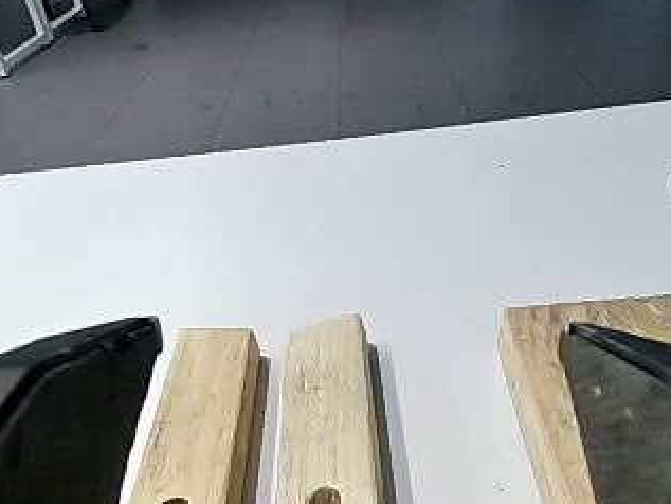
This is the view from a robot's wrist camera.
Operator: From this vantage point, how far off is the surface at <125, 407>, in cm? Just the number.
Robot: 8.6
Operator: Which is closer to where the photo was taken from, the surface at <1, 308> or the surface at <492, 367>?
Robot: surface at <492, 367>
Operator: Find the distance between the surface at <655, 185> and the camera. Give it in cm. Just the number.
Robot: 38.4
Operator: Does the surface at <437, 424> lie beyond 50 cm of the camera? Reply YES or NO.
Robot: NO
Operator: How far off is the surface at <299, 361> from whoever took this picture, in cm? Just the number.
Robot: 26.8
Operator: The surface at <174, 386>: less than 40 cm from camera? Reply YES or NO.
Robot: YES
